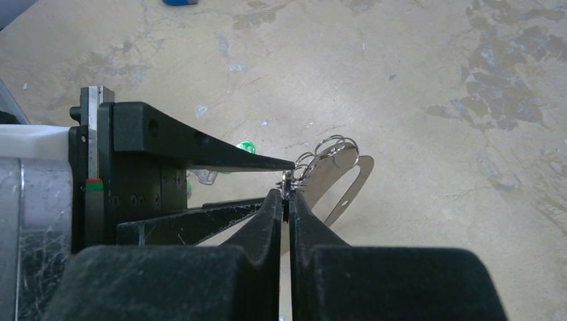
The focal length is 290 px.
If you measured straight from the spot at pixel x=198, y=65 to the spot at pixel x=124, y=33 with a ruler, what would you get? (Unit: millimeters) 130mm.
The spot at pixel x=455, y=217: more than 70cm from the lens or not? No.
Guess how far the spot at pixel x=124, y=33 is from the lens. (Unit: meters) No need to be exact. 0.40m.
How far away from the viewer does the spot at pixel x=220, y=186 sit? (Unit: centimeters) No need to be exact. 33cm.
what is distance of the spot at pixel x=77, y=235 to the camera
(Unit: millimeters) 111mm.
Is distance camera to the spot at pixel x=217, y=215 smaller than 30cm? Yes.
